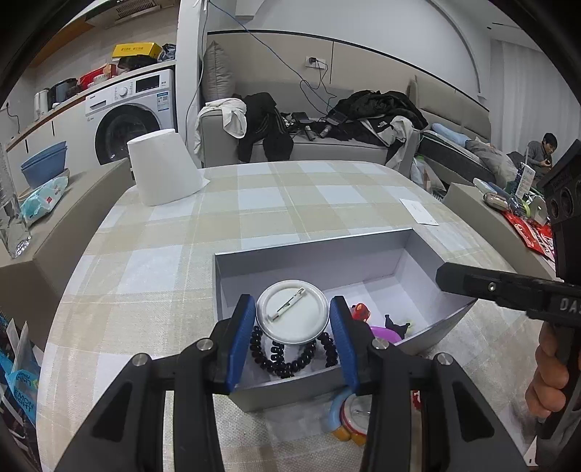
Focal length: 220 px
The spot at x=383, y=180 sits 47 centimetres from the camera.
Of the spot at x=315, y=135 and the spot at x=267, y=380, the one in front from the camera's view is the spot at x=267, y=380.
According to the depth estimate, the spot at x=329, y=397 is 13 centimetres from the camera.
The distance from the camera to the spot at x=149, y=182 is 31 centimetres.
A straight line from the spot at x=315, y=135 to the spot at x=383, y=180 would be 87 centimetres long.
